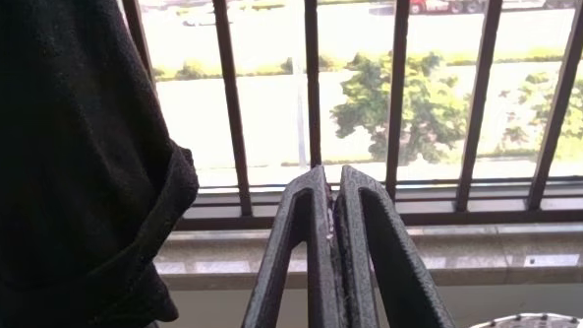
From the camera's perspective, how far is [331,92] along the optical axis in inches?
40.18

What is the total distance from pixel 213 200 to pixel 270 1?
397 mm

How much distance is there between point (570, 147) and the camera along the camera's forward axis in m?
1.101

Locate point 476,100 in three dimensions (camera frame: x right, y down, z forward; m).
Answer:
(0.280, -0.094, 0.990)

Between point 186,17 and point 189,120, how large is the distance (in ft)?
0.623

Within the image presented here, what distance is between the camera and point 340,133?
3.539 ft

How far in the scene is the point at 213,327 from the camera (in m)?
1.214

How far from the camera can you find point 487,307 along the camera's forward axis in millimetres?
1154

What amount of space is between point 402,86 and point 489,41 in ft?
0.444

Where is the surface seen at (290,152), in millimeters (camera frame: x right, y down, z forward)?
(-4, -19, 1108)

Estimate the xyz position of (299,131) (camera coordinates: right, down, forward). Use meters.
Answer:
(0.011, -0.053, 1.077)

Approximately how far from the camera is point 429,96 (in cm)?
102.9

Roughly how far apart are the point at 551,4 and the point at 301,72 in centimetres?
36.7

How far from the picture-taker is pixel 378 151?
1.100 metres

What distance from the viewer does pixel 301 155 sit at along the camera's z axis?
1.109m

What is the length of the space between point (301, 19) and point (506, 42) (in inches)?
12.03

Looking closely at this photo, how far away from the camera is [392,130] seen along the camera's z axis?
1025 millimetres
